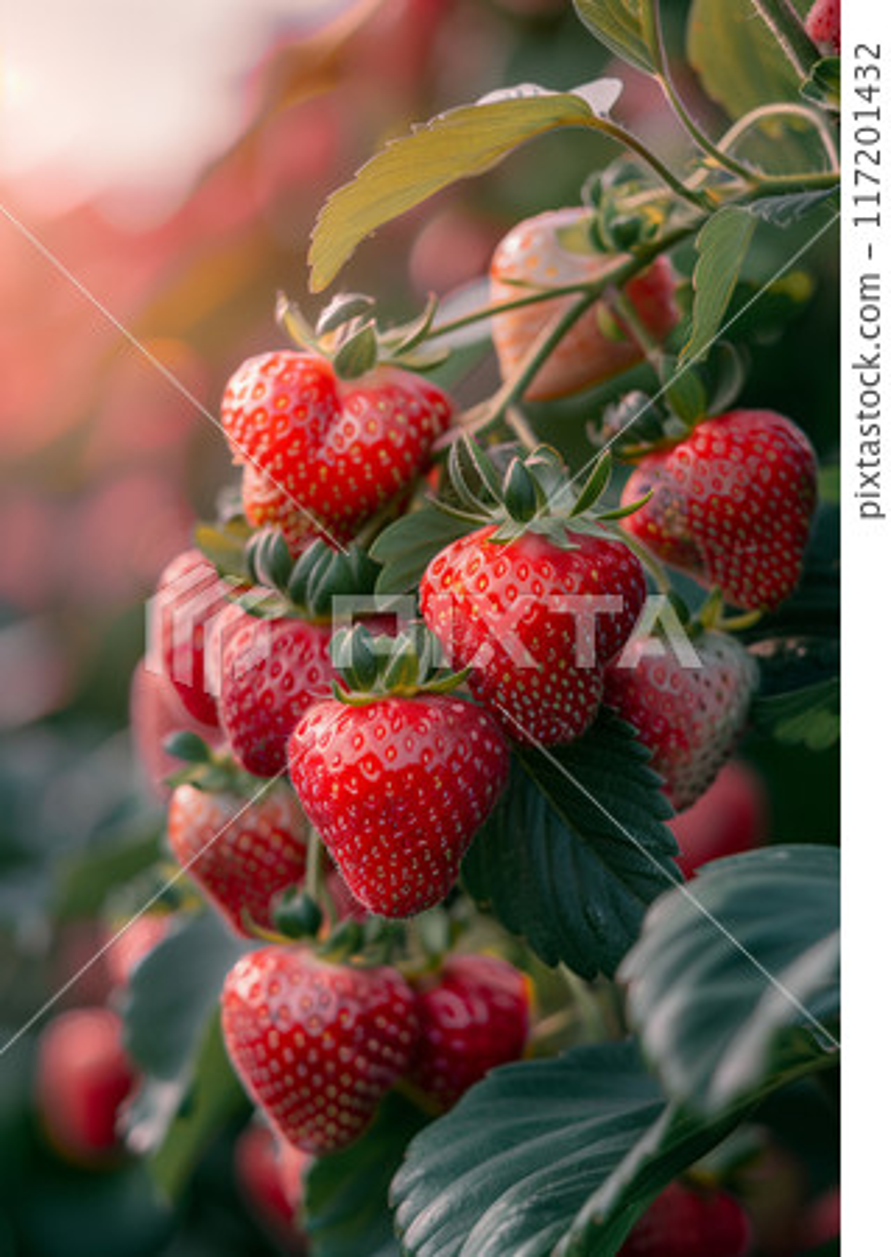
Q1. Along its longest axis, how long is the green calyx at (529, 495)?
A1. around 3.0 cm

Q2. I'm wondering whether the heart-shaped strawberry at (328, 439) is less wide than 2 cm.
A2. no

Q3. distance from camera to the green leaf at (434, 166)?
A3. around 36.2 cm

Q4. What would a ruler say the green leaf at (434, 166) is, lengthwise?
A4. around 5.1 cm

